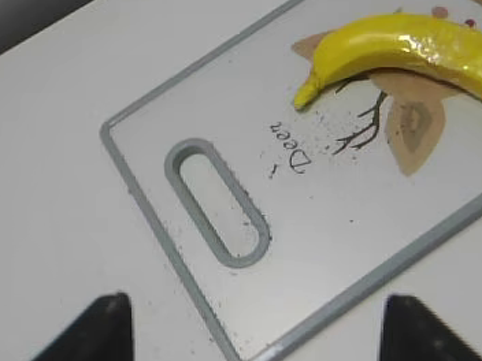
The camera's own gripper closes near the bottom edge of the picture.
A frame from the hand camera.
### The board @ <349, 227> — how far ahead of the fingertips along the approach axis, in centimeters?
Approximately 28.3 cm.

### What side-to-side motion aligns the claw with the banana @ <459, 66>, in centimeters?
13.2 cm right or so.

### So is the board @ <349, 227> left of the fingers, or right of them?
Right, no doubt.

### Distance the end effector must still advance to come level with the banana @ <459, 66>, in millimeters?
Still 320 mm.

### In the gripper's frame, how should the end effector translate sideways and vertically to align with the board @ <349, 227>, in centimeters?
The gripper should go 6.3 cm right and 11.2 cm down.

